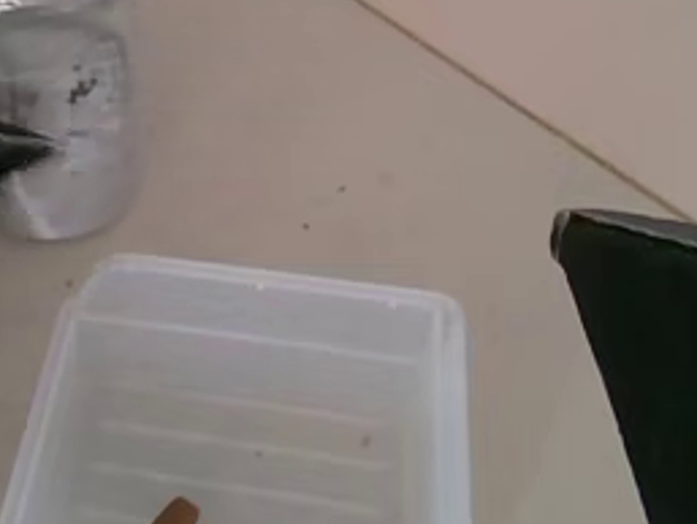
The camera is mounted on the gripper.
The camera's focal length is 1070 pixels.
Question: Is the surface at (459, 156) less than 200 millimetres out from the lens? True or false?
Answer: false

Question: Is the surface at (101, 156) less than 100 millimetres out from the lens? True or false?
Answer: false

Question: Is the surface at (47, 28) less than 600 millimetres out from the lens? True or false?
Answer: true

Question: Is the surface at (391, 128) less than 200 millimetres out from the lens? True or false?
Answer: false

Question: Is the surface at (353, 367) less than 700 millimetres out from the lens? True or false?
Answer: true

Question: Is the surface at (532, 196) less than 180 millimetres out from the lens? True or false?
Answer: false

